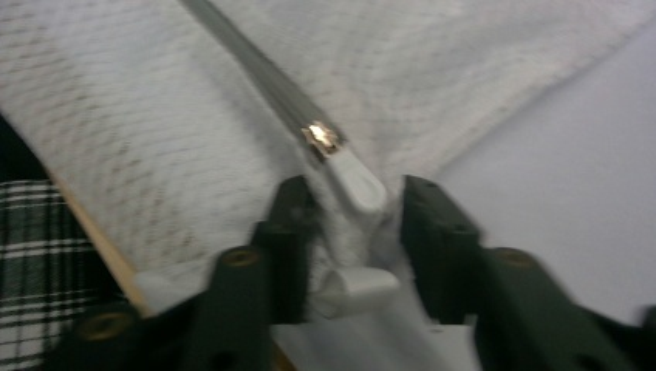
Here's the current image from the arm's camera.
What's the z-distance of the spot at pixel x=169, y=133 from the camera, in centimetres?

11.0

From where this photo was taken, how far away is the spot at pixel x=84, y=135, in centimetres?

10.6

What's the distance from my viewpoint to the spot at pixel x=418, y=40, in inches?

5.5

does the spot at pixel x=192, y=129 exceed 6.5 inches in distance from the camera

no

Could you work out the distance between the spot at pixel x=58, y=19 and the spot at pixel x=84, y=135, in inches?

2.1

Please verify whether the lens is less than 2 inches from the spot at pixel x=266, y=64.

no

